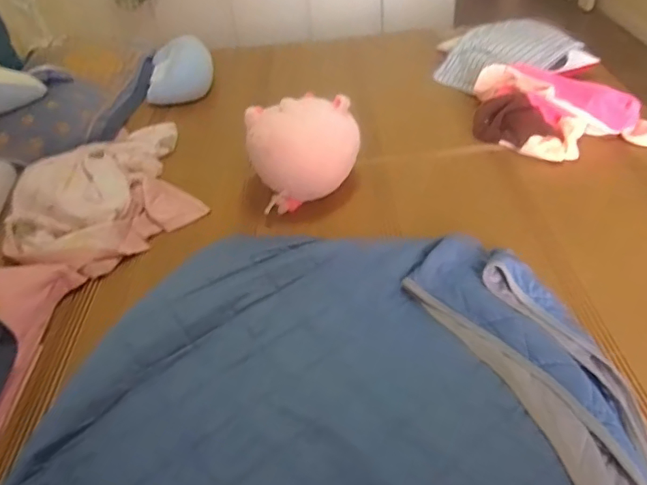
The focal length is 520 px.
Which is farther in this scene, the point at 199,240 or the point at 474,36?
the point at 474,36

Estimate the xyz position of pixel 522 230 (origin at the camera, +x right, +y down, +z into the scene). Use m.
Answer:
(0.441, -0.027, 1.118)

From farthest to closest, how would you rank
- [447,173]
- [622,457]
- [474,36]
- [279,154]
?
1. [474,36]
2. [447,173]
3. [279,154]
4. [622,457]

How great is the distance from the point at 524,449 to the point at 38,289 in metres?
0.904

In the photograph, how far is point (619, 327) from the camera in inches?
34.89

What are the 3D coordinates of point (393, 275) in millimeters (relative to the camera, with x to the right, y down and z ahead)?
(138, 64, 1002)

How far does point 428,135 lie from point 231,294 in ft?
2.321

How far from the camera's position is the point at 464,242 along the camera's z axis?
97.8 centimetres

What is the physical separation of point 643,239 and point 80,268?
116.4 centimetres

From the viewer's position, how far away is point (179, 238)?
1.180 m

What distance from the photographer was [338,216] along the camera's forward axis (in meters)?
1.214

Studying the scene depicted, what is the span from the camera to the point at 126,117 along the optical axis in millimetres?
1602

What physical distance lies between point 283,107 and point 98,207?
0.465 m

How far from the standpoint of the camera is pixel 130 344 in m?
0.926

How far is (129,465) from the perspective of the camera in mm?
797

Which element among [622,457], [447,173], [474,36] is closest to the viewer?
[622,457]

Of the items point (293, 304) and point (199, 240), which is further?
point (199, 240)

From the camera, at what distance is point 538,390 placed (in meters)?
0.798

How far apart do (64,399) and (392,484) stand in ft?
1.728

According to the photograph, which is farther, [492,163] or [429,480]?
[492,163]

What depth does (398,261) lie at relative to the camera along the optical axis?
1.016 m

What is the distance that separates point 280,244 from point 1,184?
742 mm

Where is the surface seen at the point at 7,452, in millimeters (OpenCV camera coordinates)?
(-492, 329, 853)
